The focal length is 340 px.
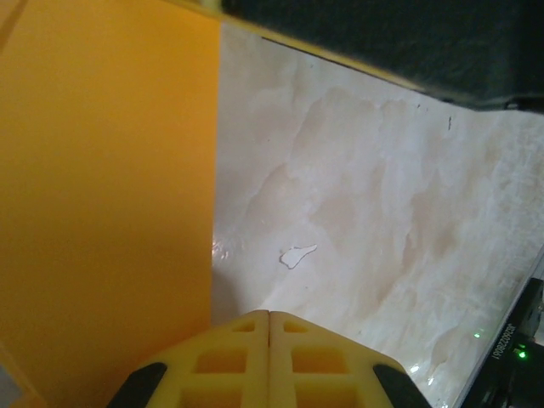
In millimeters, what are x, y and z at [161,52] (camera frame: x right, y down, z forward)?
(-22, -32, 69)

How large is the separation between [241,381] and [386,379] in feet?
0.084

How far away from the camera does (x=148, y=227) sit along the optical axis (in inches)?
2.74

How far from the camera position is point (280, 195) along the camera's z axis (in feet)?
0.331

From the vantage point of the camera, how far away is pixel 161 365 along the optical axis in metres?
0.063

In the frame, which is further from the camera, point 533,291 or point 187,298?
point 533,291

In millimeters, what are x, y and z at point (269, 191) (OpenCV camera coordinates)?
(1, -4, 98)

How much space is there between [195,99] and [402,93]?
9.4 centimetres

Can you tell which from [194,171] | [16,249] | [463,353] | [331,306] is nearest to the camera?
[16,249]

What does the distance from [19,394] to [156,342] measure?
0.086 feet

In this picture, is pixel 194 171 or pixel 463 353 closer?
pixel 194 171

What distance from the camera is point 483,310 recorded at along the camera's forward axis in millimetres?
256

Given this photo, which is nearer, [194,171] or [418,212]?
[194,171]

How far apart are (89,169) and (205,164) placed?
25 mm

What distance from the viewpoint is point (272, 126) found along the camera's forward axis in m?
0.095

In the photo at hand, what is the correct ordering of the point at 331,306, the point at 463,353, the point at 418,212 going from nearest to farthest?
the point at 331,306 < the point at 418,212 < the point at 463,353

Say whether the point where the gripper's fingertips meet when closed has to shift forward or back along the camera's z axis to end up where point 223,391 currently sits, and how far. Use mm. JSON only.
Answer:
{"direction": "back", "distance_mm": 35}

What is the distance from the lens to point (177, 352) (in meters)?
0.068

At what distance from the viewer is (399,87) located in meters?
0.131

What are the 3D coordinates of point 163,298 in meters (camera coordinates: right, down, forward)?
(-0.023, 0.020, 0.074)

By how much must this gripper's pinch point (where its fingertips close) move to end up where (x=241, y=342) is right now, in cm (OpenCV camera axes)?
(-0.6, -0.5, -2.1)

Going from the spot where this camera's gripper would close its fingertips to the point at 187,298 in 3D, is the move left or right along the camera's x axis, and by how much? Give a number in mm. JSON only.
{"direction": "left", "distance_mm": 19}

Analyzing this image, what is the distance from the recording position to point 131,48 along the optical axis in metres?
0.064

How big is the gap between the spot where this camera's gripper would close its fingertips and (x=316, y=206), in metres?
0.042

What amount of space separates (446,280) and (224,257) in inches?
6.39

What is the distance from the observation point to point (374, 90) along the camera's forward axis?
0.121 metres

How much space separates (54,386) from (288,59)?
9.3cm
